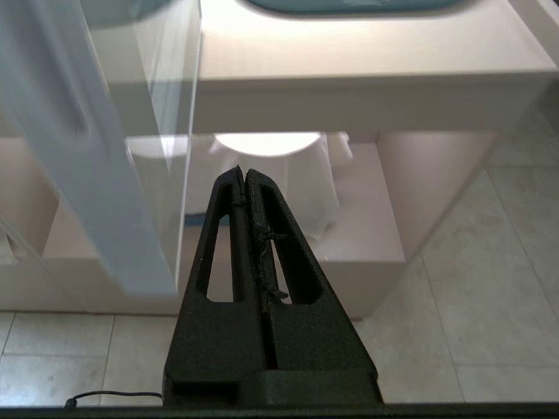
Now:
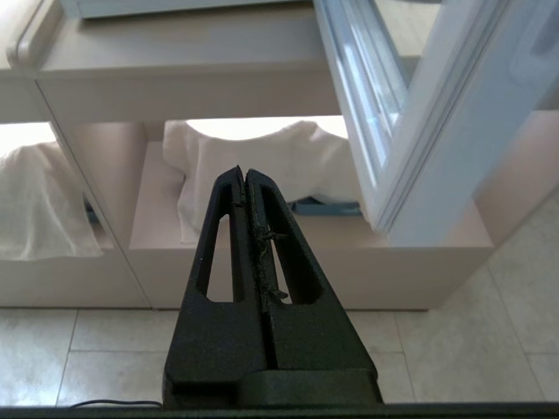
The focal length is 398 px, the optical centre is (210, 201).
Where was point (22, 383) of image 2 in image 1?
out of view
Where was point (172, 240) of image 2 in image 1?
[85, 249]
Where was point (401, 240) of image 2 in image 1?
[137, 292]
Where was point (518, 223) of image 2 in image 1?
[423, 240]
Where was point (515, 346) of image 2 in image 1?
[445, 356]
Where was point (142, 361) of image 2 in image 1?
[73, 366]
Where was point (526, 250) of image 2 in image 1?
[468, 258]
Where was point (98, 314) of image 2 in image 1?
[34, 317]
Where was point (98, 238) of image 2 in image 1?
[11, 246]
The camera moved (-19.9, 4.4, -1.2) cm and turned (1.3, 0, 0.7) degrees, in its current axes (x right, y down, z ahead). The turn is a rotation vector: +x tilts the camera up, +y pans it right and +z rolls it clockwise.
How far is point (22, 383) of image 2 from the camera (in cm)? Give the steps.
Same point in image 1: out of view, so can't triangulate
Depth by eye ≈ 115.3 cm
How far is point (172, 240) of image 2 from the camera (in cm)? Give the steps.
Same point in image 1: (85, 249)
Lens distortion: small
Without the rotation = (85, 249) rotated by (-1.3, 0, -0.7) degrees = (85, 260)
Parallax in x = 85 − 172 = -87 px
Pixels from centre = 85 − 210 = -125 px
Depth = (focal length × move right − pixels from centre × move ahead) ÷ parallax = (398 × (-19.9) − (-125) × (-1.2)) ÷ (-87) = (-7920.2 − 150) ÷ (-87) = -8070.2 ÷ (-87) = 92.8 cm
